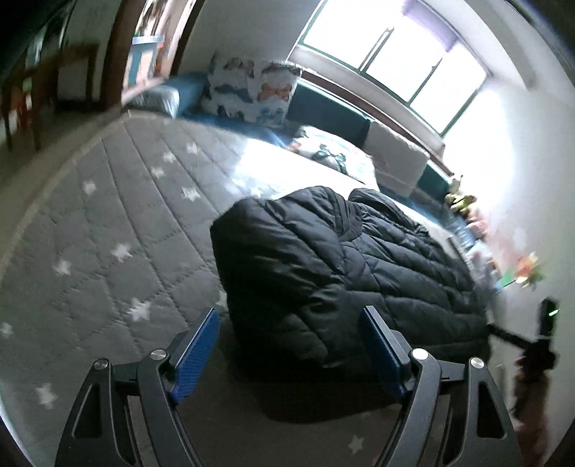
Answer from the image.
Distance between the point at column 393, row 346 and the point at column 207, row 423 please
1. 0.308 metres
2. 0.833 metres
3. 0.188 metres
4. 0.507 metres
3
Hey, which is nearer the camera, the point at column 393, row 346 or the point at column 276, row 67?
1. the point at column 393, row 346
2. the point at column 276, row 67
1
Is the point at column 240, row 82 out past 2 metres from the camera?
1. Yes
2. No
2
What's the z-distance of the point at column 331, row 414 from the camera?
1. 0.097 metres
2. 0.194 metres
2
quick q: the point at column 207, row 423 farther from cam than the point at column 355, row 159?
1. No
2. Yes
1
